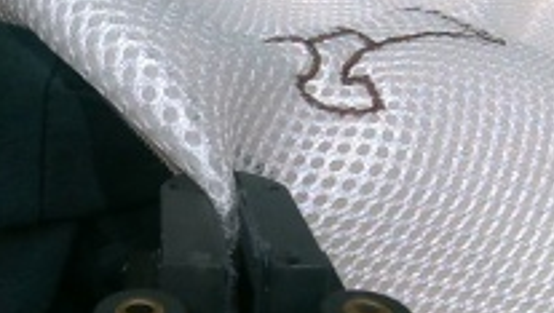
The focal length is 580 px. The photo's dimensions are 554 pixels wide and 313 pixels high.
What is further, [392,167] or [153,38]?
[392,167]

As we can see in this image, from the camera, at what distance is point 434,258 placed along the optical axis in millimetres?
166

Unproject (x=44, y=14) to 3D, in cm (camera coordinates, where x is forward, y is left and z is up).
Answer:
(12.8, 5.3, 3.3)

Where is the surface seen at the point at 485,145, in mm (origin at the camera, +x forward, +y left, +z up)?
(180, -58, 3)

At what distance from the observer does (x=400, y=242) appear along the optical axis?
164 mm

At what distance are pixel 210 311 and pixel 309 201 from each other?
0.079m

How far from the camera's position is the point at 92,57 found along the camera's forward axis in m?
0.117

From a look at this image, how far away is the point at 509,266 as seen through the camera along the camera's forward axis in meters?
0.174

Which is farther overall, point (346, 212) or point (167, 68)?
point (346, 212)

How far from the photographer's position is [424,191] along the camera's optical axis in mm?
170

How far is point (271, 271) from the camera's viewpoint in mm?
79

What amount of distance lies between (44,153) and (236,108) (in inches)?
2.05

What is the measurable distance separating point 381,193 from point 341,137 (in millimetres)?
19

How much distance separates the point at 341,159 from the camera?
0.540 ft

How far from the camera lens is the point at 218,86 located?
0.139 metres

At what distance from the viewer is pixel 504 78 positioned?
194 millimetres

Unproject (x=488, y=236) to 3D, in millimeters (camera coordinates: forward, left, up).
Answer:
(173, -57, -23)

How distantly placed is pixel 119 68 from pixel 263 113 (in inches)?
2.07

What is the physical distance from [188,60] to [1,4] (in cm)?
5.5
